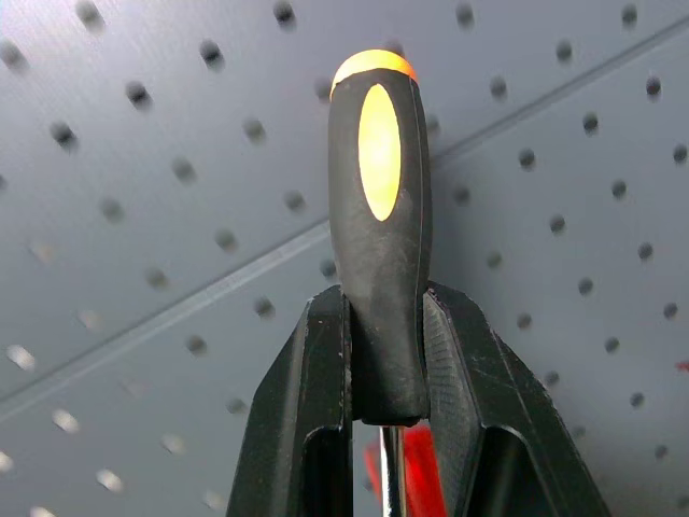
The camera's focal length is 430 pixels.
Looking through the camera, the spot at 56,349 is about 13.3 centimeters away.
In camera coordinates, the spot at 349,281 has a depth of 8.9 centimeters.
The camera is separated from the spot at 477,37 by 13.1 centimeters.
The distance from the camera to the spot at 373,203 is 8.8 centimeters.
The distance from the camera to the spot at 267,57 is 12.4 centimeters.
Along the camera's viewing axis, the spot at 493,120 is 13.6 centimeters out.
Taking depth into account, the spot at 373,203 and the spot at 349,281 are 1.7 centimeters apart.
